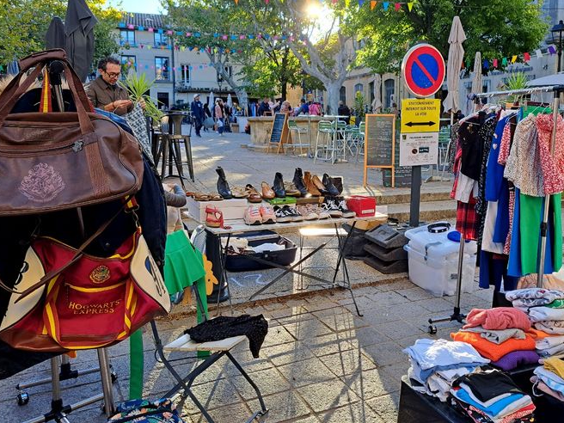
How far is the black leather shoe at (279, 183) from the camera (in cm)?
501.6
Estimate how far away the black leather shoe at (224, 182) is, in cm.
469.1
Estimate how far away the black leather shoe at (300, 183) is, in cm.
520.7
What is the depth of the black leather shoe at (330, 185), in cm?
520.1
